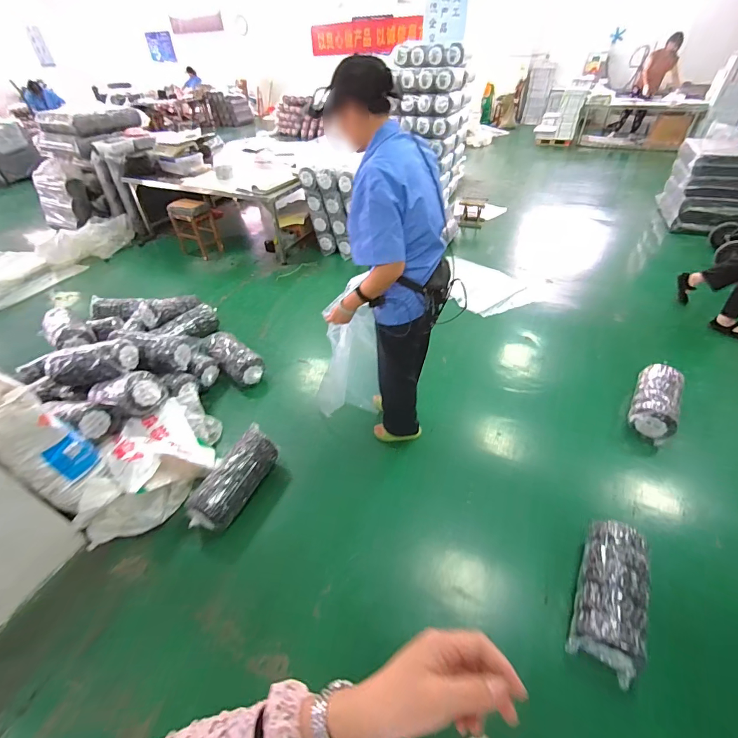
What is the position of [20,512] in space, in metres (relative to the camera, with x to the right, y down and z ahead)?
(-1.350, 0.554, 1.415)

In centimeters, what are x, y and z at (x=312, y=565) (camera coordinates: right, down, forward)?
(-25.8, 89.3, 166.1)

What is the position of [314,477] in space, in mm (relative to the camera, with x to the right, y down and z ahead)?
(-307, 609, 2044)

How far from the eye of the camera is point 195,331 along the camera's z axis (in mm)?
2693

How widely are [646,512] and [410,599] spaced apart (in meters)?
1.292

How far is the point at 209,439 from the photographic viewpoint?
2.042 meters

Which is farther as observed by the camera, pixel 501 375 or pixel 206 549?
pixel 501 375

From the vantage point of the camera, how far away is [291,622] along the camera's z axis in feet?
4.773

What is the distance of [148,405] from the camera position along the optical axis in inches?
72.74

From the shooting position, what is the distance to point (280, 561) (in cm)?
165.1

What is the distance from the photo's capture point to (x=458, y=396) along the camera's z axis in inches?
96.48

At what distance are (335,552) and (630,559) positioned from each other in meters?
1.211

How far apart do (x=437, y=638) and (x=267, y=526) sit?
158.7 centimetres

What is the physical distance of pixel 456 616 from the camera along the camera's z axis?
1.435m

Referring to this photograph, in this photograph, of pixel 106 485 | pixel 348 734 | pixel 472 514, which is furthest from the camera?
pixel 472 514

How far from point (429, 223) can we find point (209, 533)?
1.539 m

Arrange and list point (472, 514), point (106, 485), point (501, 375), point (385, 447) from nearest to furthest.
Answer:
point (106, 485), point (472, 514), point (385, 447), point (501, 375)

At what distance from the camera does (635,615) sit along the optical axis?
126.5 cm

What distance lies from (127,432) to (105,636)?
847mm

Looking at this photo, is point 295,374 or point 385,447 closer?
point 385,447

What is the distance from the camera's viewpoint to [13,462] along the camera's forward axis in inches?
52.73

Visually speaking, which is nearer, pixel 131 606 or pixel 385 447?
pixel 131 606

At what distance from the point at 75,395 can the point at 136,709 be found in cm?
150.1
